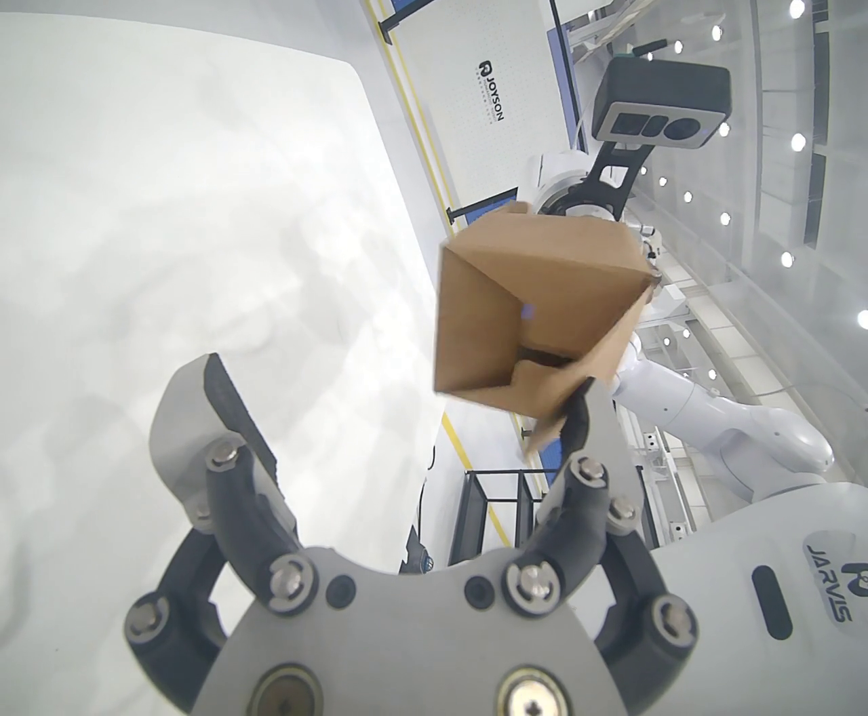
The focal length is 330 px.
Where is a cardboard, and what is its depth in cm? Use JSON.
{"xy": [580, 279], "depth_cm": 11.6}
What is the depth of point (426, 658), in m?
0.048
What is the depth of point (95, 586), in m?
0.154
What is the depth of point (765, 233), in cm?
364.4
